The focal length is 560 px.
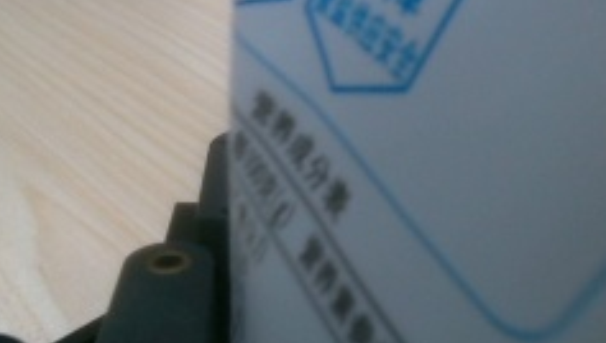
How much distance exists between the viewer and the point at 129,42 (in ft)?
0.907

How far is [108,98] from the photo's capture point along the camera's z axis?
0.237 metres

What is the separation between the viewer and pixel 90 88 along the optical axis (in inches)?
9.50

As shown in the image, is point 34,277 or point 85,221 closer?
point 34,277

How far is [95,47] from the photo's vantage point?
0.880 feet

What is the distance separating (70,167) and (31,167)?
0.014 metres

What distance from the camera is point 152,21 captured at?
11.74 inches

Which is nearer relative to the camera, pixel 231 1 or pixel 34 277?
pixel 34 277

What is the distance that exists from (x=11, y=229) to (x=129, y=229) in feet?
0.123

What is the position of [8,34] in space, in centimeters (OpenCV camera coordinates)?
(-14.7, -6.8, 26.2)

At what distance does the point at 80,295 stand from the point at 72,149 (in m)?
0.069

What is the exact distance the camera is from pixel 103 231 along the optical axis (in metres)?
0.182

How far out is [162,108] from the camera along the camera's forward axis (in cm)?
23.9

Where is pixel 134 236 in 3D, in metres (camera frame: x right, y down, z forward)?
(-0.056, 0.022, 0.182)

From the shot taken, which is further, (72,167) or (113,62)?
(113,62)

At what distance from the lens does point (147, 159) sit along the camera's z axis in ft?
0.697

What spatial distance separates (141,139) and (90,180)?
3.0 centimetres
